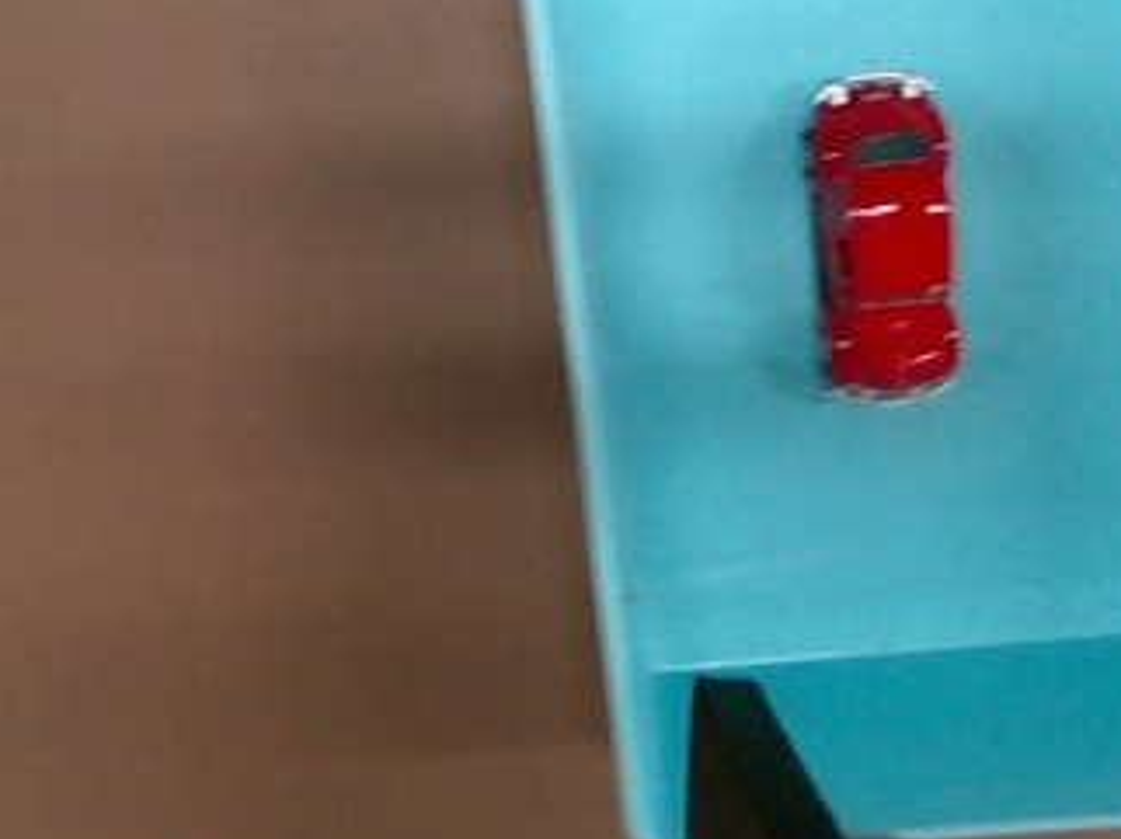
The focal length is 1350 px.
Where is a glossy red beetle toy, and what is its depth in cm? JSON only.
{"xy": [879, 127], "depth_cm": 45.2}
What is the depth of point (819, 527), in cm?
50.3
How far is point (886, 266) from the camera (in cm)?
45.1
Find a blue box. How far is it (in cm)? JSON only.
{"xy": [1119, 583], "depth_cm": 49.5}
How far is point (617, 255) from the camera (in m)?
0.49
